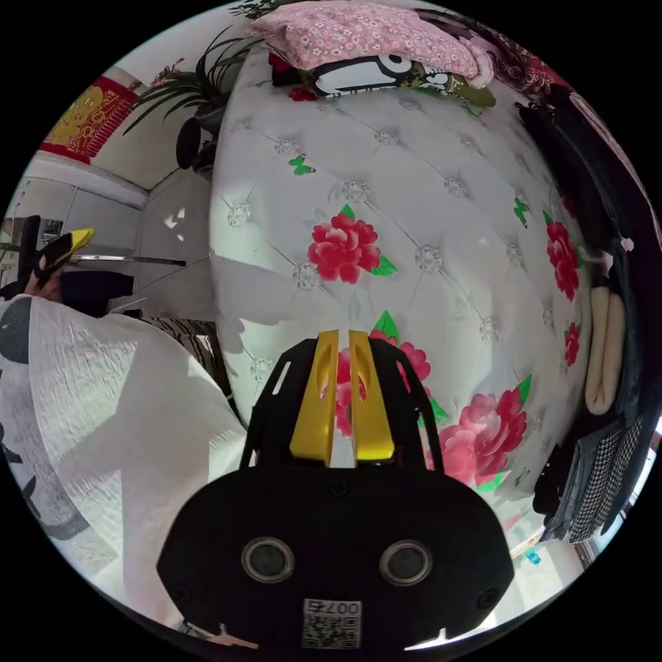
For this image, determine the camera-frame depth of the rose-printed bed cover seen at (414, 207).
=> 16.7 cm.
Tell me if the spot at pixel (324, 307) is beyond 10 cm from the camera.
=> Yep.
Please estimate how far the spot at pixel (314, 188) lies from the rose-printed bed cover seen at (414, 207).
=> 10.8 cm.
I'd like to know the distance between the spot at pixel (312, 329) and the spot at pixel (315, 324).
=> 0.6 cm.
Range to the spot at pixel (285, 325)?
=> 18.7 cm.
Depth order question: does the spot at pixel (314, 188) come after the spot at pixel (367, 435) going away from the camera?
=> Yep.
